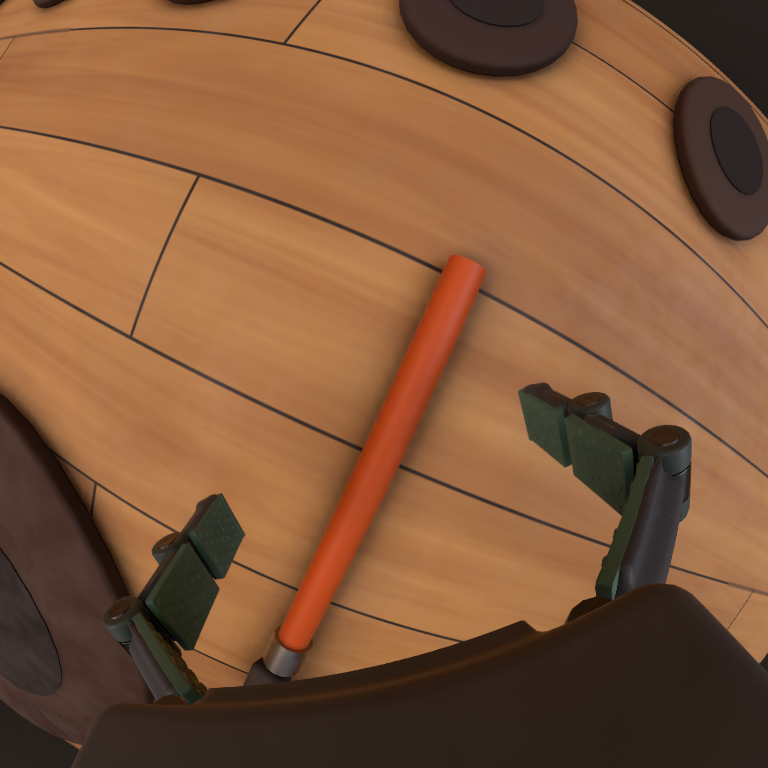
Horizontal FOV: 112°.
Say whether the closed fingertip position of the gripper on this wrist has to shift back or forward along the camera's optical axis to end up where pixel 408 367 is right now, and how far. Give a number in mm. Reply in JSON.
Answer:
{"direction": "forward", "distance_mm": 32}

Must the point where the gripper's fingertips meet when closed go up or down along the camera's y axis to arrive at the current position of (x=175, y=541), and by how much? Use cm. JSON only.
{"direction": "down", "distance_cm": 2.3}

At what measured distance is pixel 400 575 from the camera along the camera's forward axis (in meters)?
0.234

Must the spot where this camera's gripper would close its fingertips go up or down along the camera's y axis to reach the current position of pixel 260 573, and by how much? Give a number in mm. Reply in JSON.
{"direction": "down", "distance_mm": 89}

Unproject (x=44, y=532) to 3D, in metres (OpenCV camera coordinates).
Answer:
(-0.257, 0.112, 0.204)

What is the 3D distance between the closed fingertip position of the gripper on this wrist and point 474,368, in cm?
8.9

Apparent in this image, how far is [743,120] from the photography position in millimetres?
177

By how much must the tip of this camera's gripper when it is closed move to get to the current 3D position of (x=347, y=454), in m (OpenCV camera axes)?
(-0.017, 0.003, 0.056)

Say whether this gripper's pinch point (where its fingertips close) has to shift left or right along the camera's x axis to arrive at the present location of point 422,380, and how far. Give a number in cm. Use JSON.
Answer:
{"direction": "right", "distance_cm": 2.4}

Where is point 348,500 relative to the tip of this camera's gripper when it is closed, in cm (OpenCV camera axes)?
(-1.5, 2.6, 3.9)

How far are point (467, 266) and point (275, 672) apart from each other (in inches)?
11.18

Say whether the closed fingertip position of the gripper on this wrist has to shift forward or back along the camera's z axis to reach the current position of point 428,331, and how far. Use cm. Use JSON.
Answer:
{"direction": "forward", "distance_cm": 2.9}

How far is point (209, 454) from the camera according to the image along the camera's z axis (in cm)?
22.1

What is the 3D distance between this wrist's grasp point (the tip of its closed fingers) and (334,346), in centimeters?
7.9

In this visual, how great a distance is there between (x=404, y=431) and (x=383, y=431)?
1.1 centimetres

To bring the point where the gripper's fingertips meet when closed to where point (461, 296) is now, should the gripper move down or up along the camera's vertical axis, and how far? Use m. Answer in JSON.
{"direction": "up", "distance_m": 0.081}

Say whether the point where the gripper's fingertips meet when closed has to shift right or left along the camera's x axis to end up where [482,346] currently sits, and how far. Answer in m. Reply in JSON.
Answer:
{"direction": "right", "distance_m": 0.060}

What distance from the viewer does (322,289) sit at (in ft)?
0.692

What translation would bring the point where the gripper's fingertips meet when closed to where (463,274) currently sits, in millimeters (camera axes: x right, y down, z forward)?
(44, -92, 24)
